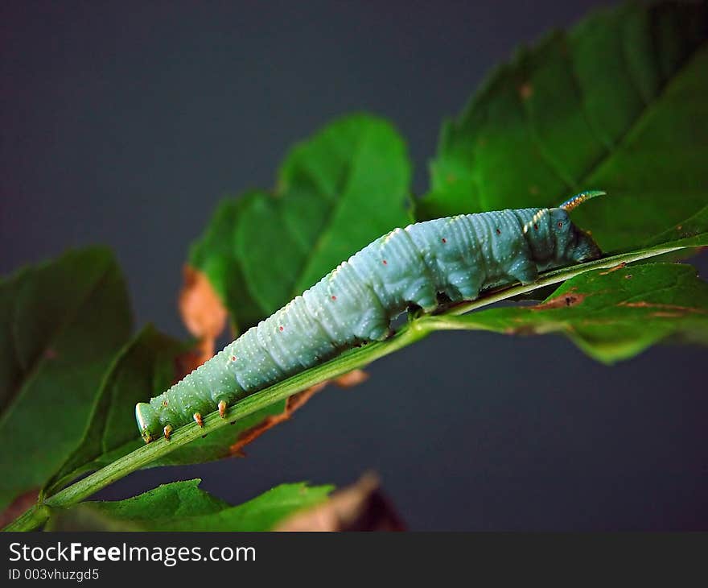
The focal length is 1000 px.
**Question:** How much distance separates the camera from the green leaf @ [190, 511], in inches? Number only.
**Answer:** 5

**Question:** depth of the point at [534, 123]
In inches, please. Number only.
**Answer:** 7

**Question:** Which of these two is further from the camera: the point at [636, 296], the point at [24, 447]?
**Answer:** point at [24, 447]

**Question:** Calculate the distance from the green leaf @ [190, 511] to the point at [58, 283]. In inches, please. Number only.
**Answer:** 3

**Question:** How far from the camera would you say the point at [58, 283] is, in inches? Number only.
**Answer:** 8

